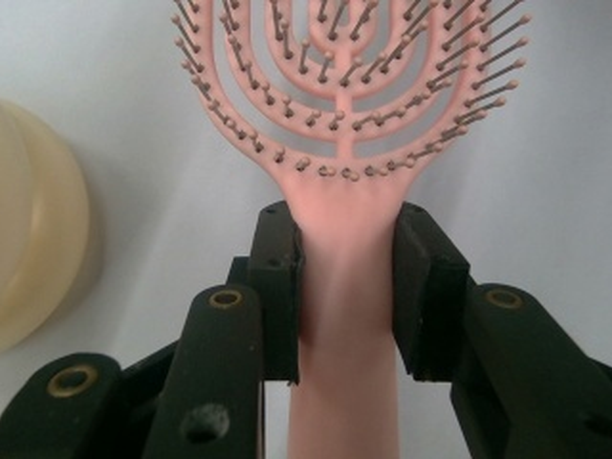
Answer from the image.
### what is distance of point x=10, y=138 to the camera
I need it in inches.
5.0 in

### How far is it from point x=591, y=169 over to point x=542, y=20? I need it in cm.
6.7 cm

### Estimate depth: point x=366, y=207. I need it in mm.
87 mm

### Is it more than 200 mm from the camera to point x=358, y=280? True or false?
false

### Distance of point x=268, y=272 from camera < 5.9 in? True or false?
true

